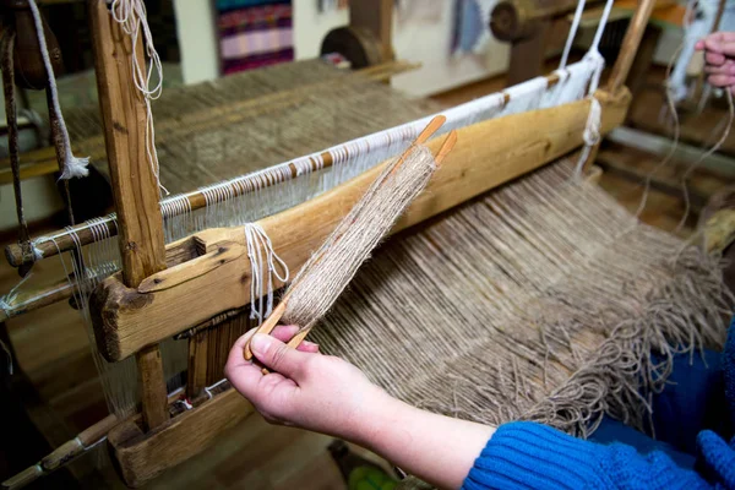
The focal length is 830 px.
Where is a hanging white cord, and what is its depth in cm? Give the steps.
Position in the image: (259, 271)
Endpoints: (259, 224), (261, 322)
Span in the image = √((261 - 259)² + (322 - 224)²) = 98 px
Real span ≈ 12.9 cm
Depth = focal length × real span / span in the image = 830 × 12.9 / 98 = 109.3 cm
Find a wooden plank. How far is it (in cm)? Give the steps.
Position in the image: (324, 212)
Endpoints: (96, 333), (629, 94)
Span in the image = √((629 - 96)² + (333 - 94)²) = 584 px
Real span ≈ 81.4 cm
Depth = focal length × real span / span in the image = 830 × 81.4 / 584 = 115.7 cm
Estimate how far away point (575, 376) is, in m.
1.25
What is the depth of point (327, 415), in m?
0.92
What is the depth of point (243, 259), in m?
1.06
